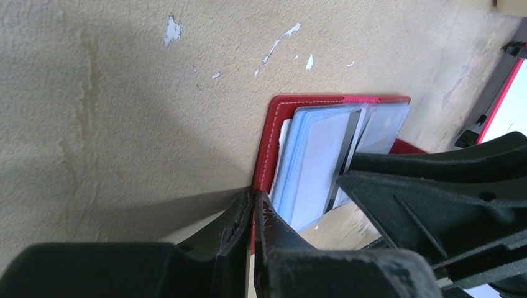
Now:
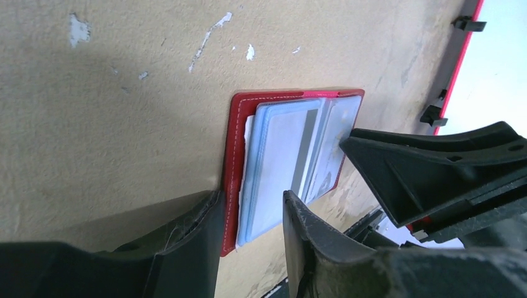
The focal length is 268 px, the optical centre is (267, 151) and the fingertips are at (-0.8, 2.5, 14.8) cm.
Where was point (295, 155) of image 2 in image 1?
[333, 162]
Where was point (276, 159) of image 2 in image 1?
[309, 165]
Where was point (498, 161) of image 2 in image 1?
out of view
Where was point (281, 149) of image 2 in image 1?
[317, 156]
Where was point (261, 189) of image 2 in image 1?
[292, 194]
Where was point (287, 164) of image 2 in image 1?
[321, 171]
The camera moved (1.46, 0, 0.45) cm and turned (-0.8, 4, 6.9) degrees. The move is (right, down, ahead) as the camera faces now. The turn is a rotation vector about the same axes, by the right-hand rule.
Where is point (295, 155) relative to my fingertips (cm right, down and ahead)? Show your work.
Match in image 1: (333, 162)
Lens distortion: small
With the camera's turn undone = (333, 162) rotated by (0.8, -4, -6.9) degrees = (314, 151)
Shift in x = 314 - 295 = 19 px
Pixels from centre = 314 - 267 = 47 px
Depth = (focal length · move right - pixels from centre · move ahead) / shift = (268 · 1.46 - 47 · 0.45) / 19 = (391.28 - 21.15) / 19 = 370.13 / 19 = 19.5 cm
Right of the camera = (x - centre x) · depth / focal length = (295 - 267) · 19.5 / 268 = 2.0 cm
Down from the camera = (y - centre y) · depth / focal length = (155 - 151) · 19.5 / 268 = 0.3 cm
Offset = (right, down, depth) - fingertips = (2.0, 0.3, 19.5) - (-0.8, 2.5, 14.8) = (2.8, -2.2, 4.7) cm
Would the fingertips close on that exact spot? no
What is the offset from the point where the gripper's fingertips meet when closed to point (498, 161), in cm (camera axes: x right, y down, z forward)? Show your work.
Match in image 1: out of view, so can't triangulate
Depth ≈ 16.6 cm
Right of the camera ≈ 14.5 cm
Down from the camera ≈ 0.6 cm
Offset = (right, down, depth) - fingertips = (14.5, 0.6, 16.6) - (-0.8, 2.5, 14.8) = (15.3, -1.9, 1.8) cm
Would the fingertips close on that exact spot? no
